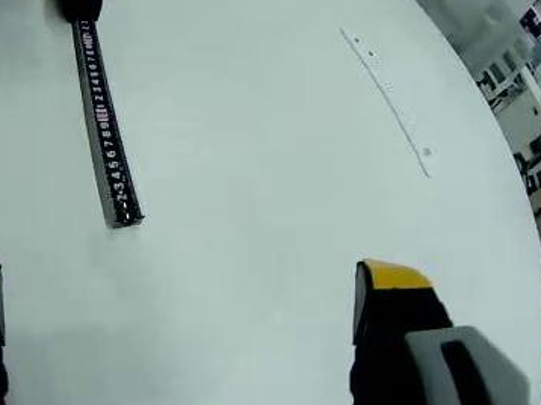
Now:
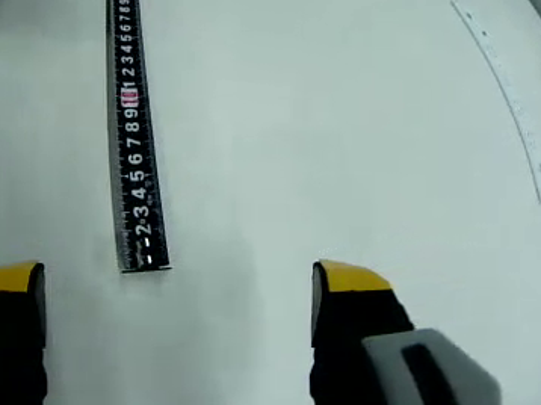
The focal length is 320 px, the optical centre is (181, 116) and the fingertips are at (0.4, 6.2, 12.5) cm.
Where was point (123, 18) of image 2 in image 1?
[89, 58]
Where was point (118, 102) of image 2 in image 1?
[95, 119]
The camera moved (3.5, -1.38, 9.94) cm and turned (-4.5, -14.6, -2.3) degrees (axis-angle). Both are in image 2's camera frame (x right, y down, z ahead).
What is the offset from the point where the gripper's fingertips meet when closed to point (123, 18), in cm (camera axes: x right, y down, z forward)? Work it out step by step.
Match in image 1: (89, 58)
Lens distortion: small
Without the rotation = (89, 58) rotated by (4.5, 14.6, 2.3) degrees = (175, 32)
Disparity in x = 175 - 123 = 52 px
Pixels from centre = 175 - 181 = -6 px
Depth = (focal length * move right - pixels from centre * move ahead) / disparity = (320 * 3.5 - (-6) * 9.94) / 52 = (1120 - (-59.64)) / 52 = 1179.64 / 52 = 22.7 cm
Right of the camera ~ -4.3 cm
Down from the camera ~ -7.3 cm
From the fingertips = (right, down, depth) - fingertips = (-4.3, -7.3, 22.7) - (0.4, 6.2, 12.5) = (-4.7, -13.5, 10.2) cm
Would closing now pinch that exact spot? no
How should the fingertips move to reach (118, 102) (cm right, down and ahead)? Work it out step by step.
Match in image 1: (95, 119)
Lens distortion: small
Without the rotation = (95, 119) rotated by (4.5, 14.6, 2.3) degrees = (179, 92)
Disparity in x = 179 - 118 = 61 px
Pixels from centre = 179 - 181 = -2 px
Depth = (focal length * move right - pixels from centre * move ahead) / disparity = (320 * 3.5 - (-2) * 9.94) / 61 = (1120 - (-19.88)) / 61 = 1139.88 / 61 = 18.7 cm
Right of the camera = (x - centre x) * depth / focal length = (118 - 181) * 18.7 / 320 = -3.7 cm
Down from the camera = (y - centre y) * depth / focal length = (102 - 116) * 18.7 / 320 = -0.8 cm
From the fingertips = (right, down, depth) - fingertips = (-3.7, -0.8, 18.7) - (0.4, 6.2, 12.5) = (-4.1, -7.0, 6.2) cm
Would closing now pinch that exact spot? no
